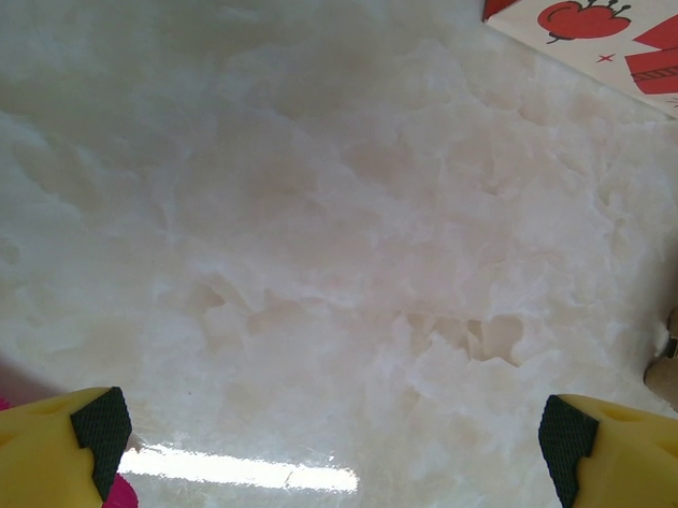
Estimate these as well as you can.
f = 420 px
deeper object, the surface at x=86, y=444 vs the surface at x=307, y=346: The surface at x=307, y=346.
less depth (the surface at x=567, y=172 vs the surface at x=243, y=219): The surface at x=243, y=219.
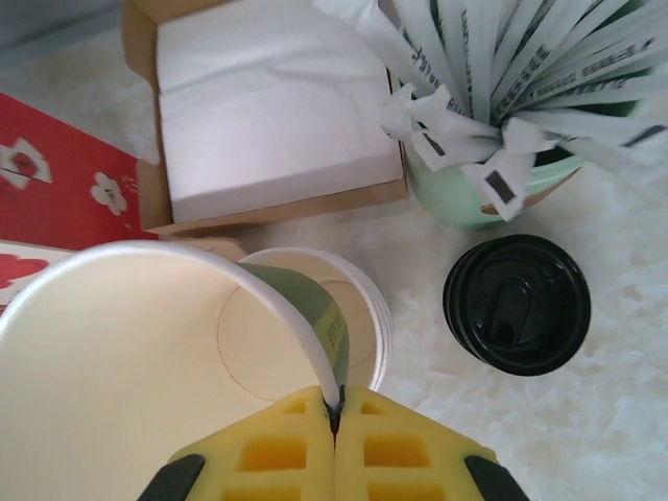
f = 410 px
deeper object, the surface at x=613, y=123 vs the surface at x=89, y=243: The surface at x=89, y=243.
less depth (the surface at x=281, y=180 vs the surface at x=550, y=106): The surface at x=550, y=106.
